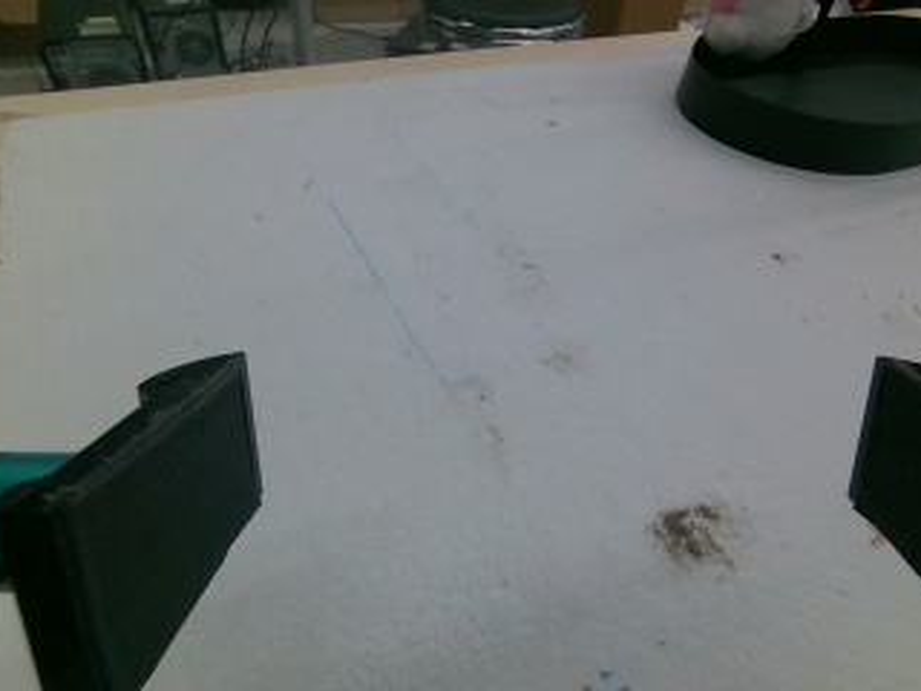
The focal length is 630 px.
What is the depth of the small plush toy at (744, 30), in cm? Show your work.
Real size ≈ 7.0 cm
Edges: (703, 30), (804, 30)
Size in the image = 804 - 703 = 101 px
Depth = focal length × real size / size in the image = 630 × 7.0 / 101 = 43.7 cm
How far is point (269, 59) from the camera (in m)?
1.867
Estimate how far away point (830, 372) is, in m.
0.227
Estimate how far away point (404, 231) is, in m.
0.271
